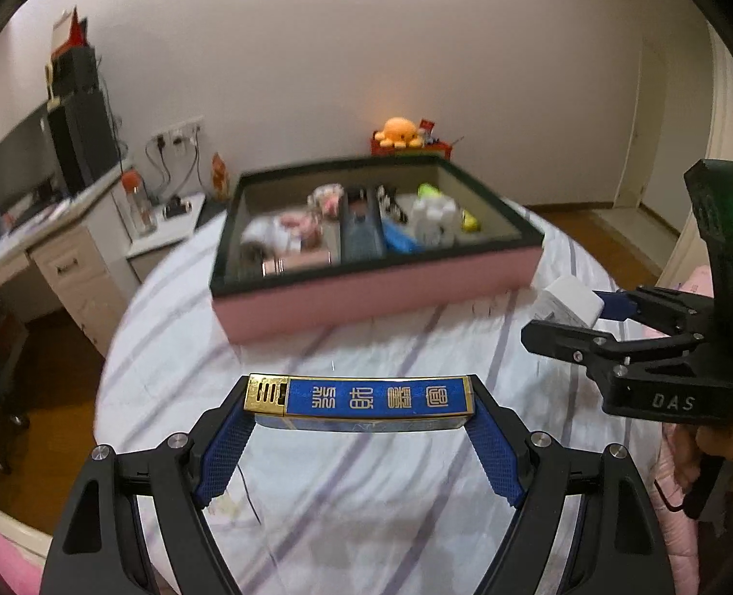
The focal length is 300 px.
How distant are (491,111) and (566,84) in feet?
2.535

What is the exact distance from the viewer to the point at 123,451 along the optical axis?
13.7 centimetres

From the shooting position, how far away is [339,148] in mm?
1259

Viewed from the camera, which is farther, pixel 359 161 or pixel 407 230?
pixel 359 161

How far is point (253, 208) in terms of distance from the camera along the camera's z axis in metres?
0.367

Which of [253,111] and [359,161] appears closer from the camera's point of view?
[359,161]

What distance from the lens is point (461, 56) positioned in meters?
1.077

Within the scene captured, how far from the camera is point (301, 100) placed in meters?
1.051

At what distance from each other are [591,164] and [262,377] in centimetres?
287.6

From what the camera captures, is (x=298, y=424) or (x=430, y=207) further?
(x=430, y=207)

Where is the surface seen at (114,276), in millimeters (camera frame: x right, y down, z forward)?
(-849, -73, 742)

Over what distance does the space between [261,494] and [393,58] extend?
1495 millimetres

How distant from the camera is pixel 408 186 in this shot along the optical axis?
409 millimetres

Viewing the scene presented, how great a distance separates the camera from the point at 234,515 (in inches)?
4.85

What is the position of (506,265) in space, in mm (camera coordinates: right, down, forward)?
(122, -28, 240)

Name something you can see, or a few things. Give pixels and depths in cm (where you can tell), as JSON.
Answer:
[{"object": "desk", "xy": [68, 251]}, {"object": "pink box", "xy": [377, 300], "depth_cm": 22.7}, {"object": "charger", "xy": [564, 302], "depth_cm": 14.3}]

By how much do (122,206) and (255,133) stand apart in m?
0.634

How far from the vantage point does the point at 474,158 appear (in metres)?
1.513
